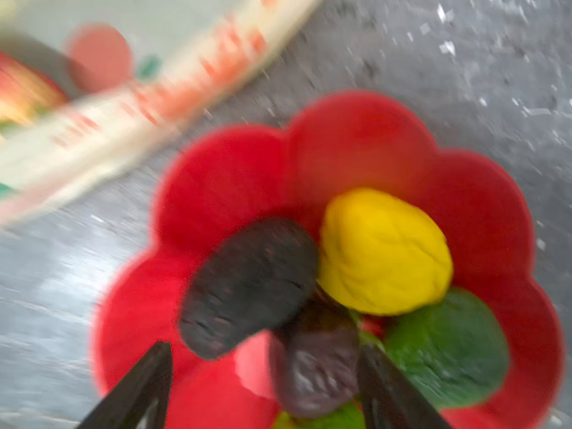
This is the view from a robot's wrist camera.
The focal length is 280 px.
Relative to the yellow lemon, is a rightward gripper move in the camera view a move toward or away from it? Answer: Toward
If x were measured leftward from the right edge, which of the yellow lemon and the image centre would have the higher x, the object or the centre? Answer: The centre
